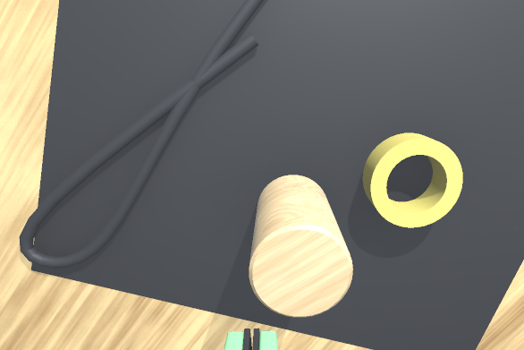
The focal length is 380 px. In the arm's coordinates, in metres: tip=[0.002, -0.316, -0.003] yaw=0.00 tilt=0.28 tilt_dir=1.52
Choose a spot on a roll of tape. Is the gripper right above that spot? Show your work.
Roll of tape: pixel (434, 195)
Spot straight below the gripper: (258, 284)
Gap right in the picture ≈ 0.095 m
Gap up in the picture ≈ 0.013 m
Picture right, in the arm's axes = (cos(yaw), sin(yaw)) = (cos(0.00), sin(0.00)) = (1.000, 0.000)
Picture up, in the arm's axes = (-sin(yaw), cos(yaw)) = (0.000, 1.000)
Move = gap right × picture right + gap up × picture up = 0.095 × (1.000, 0.000) + 0.013 × (0.000, 1.000) = (0.095, 0.013) m
Goal = tip + move = (0.002, -0.316) + (0.095, 0.013) = (0.097, -0.303) m
Distance to move = √(0.095² + 0.013²) = 0.096 m
Lined up (within 0.02 m)? 0.096 ≥ 0.02, so no
